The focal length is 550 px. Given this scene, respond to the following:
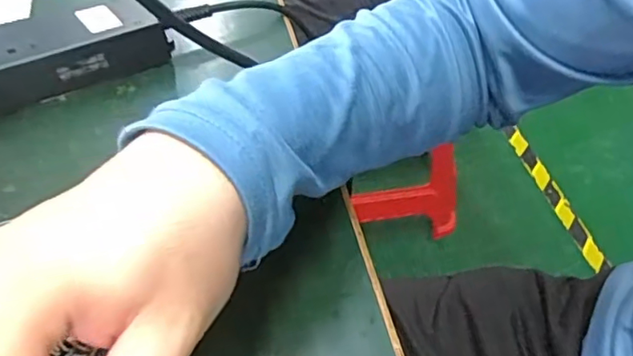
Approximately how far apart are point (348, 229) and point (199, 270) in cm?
11.7

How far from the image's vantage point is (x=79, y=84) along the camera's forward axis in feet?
1.322

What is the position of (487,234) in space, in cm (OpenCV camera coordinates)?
(42.9, 14.0, 131.8)

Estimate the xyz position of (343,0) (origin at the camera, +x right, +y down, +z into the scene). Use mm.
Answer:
(52, -281, 928)

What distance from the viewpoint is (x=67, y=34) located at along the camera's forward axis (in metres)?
0.395

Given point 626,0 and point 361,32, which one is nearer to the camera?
point 626,0

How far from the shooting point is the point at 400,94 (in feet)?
0.966

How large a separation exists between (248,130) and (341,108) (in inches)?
2.18

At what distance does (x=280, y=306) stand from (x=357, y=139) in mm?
91

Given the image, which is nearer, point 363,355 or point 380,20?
point 363,355

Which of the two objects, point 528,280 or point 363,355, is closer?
point 363,355

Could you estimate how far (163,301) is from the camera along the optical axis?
0.187 m

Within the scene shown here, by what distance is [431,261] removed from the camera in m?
1.304

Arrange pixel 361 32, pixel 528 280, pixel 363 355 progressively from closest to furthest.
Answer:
pixel 363 355 < pixel 361 32 < pixel 528 280

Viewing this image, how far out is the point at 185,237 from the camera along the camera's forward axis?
194mm

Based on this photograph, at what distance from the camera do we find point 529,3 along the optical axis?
298 millimetres

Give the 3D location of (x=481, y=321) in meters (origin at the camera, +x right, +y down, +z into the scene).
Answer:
(0.143, 0.123, 0.449)

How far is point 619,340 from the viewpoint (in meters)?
0.345

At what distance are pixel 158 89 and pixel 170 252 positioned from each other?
0.241 m

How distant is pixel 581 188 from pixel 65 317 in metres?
1.502

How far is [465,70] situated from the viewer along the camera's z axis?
0.328 meters

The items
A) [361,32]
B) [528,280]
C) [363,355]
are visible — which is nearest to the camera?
[363,355]

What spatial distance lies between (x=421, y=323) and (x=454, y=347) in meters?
0.037
